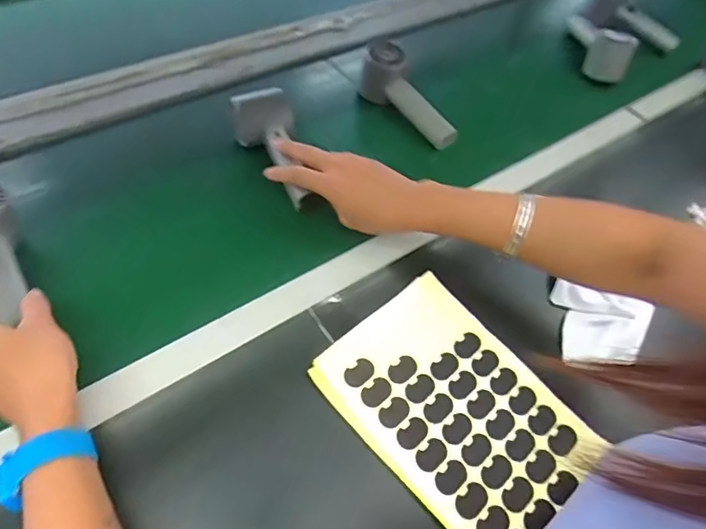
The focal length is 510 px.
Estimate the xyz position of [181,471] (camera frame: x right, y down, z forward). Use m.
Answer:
(-0.134, 0.161, 0.396)

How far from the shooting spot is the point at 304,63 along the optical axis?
2.304ft

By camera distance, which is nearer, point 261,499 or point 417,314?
point 261,499

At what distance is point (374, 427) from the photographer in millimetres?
414

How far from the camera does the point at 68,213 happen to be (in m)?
0.654

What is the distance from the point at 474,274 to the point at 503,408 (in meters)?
0.135

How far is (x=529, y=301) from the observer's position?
1.709ft

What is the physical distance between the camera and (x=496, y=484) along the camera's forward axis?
405 mm

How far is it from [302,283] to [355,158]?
13.2 cm

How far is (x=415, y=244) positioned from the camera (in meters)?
0.498

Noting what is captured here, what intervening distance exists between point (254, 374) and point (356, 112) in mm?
395

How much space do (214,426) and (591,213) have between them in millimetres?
354

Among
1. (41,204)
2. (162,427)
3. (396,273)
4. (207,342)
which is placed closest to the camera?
(162,427)

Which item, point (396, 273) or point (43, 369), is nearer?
point (43, 369)

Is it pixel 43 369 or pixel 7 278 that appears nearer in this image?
pixel 43 369

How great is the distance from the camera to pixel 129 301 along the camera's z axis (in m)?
0.703

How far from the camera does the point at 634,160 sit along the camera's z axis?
693 mm

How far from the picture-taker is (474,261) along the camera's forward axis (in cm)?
50.3

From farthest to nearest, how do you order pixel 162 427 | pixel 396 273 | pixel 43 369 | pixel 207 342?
pixel 396 273
pixel 207 342
pixel 162 427
pixel 43 369

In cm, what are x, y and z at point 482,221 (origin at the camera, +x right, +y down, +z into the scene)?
(12.3, -4.1, 48.3)

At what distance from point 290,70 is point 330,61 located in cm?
6.0

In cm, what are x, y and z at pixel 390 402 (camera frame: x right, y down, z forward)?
(3.1, 11.6, 42.8)

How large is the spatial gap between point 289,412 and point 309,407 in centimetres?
1.7
